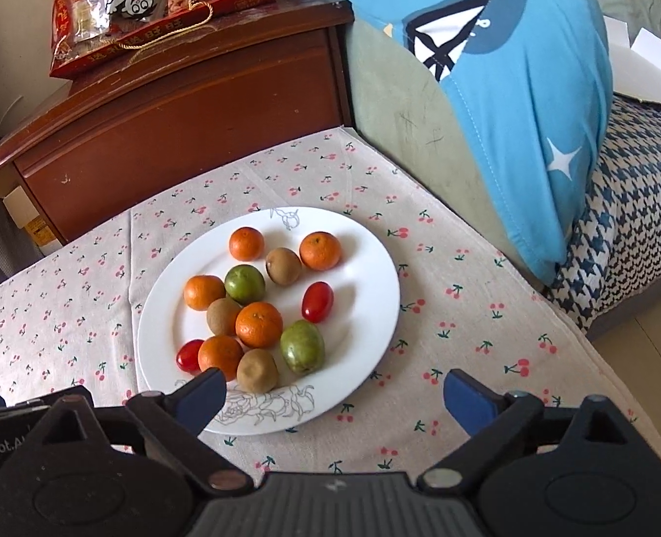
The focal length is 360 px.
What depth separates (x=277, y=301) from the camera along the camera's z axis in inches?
10.67

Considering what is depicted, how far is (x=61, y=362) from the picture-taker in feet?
0.881

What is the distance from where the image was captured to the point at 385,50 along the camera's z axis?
0.302 metres

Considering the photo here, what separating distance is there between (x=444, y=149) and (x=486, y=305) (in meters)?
0.130

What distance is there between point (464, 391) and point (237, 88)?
403mm

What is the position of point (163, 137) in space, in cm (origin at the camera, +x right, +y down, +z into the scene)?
(-20.2, -16.1, 39.1)

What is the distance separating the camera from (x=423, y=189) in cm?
32.3

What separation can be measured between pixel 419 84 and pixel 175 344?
11.19 inches

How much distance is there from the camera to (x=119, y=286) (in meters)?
0.319

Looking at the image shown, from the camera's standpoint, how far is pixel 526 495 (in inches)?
1.78

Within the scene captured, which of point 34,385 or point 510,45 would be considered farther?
point 34,385

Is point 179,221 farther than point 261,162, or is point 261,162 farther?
point 261,162

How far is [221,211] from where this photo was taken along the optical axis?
368 millimetres

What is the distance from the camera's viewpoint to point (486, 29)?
0.167m

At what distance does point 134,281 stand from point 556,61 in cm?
37.3

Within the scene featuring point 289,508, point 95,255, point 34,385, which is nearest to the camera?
point 289,508

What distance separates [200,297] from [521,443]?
23.5 cm

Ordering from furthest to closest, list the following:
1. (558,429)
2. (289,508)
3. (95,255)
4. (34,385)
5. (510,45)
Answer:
(95,255) → (34,385) → (510,45) → (558,429) → (289,508)

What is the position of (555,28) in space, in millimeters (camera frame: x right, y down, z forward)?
(115, -127, 131)

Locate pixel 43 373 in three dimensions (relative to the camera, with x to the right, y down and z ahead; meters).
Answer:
(-0.279, 0.097, 0.262)

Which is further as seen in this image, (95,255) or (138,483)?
(95,255)

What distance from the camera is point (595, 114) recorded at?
15.9 centimetres

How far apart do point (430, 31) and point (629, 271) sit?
0.354 metres
